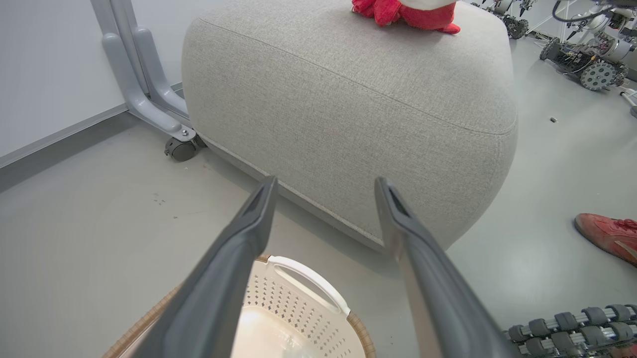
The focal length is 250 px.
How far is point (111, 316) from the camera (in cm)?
35.2
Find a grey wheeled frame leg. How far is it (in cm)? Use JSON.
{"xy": [127, 75], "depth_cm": 54.2}
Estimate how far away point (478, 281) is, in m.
0.495
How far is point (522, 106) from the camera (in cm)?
111.0
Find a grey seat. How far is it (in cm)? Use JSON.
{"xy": [349, 99], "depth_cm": 30.3}
